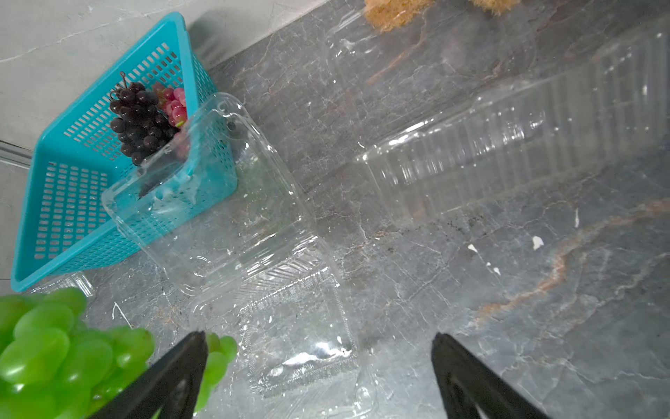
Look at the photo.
> Let me know the depth of point [274, 97]. Use cm. Leave out the unit.
36.2
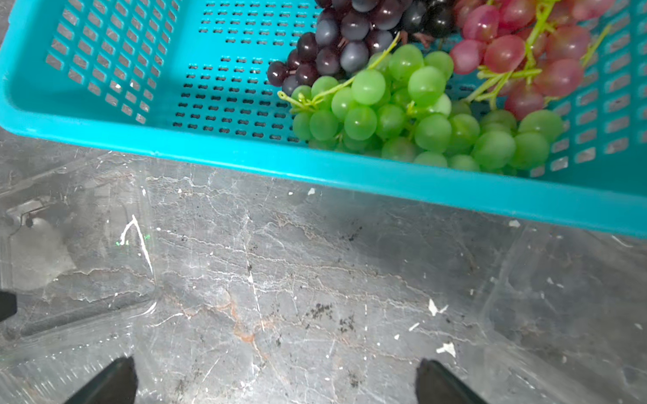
> Let me know the depth of point [56, 27]. Use cm. Leave out the unit.
16.2
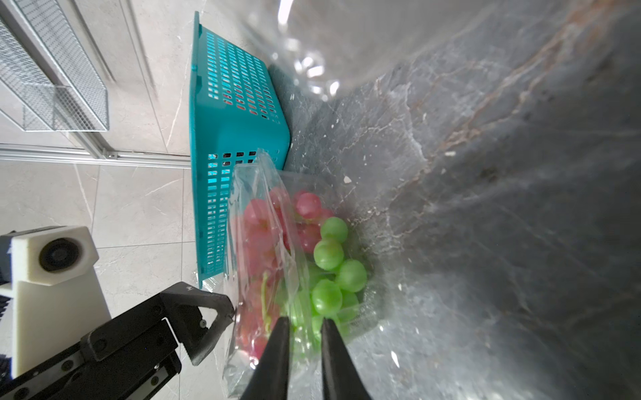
> Let me know the depth of point [462, 354]. Use cm. Leave out the unit.
9.2
